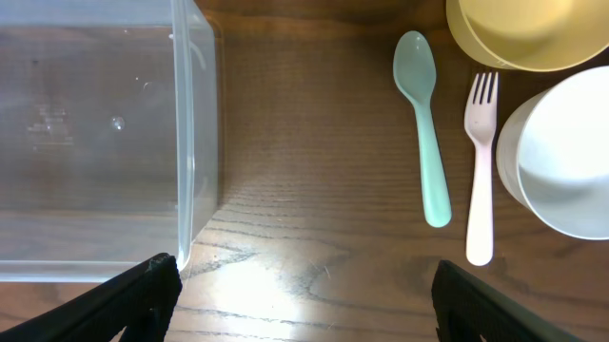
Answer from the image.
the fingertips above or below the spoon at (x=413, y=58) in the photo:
below
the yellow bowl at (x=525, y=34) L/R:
right
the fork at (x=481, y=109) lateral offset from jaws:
right 14 cm
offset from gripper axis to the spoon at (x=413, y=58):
right 9 cm; up 5 cm
